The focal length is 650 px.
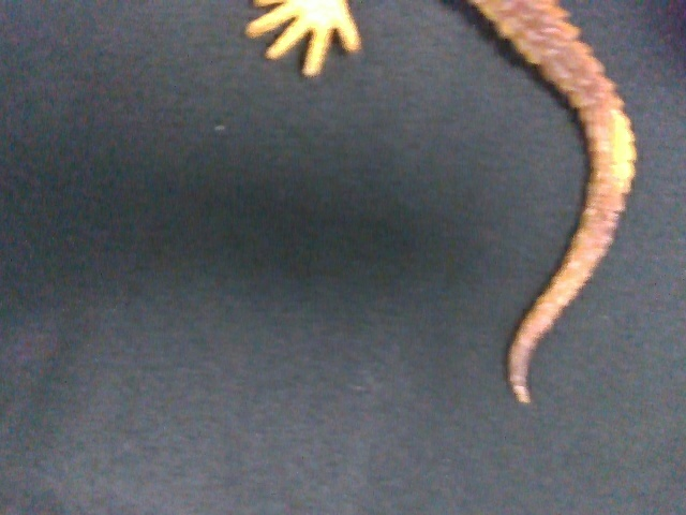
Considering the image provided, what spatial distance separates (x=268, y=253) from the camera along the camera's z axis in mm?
176

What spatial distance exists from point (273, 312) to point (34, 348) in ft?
0.214

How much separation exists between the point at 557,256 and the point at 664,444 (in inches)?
2.24

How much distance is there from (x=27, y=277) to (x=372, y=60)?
0.360 ft

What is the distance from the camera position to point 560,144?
174 millimetres

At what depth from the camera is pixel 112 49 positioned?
177 millimetres

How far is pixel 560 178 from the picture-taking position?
174 millimetres

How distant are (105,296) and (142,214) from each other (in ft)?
0.080

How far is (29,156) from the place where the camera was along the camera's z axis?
0.582 ft

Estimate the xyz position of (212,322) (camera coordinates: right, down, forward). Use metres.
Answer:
(-0.036, 0.017, 0.177)

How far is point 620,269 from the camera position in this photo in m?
0.174

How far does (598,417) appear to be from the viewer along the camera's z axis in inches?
6.87

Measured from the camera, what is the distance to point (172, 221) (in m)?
0.177

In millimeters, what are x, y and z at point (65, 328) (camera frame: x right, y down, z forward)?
(-75, 19, 178)

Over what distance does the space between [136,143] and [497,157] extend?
0.319 feet

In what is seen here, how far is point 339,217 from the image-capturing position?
176 mm

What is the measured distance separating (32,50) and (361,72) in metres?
0.089

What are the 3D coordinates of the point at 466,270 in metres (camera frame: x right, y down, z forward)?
(0.033, 0.003, 0.175)
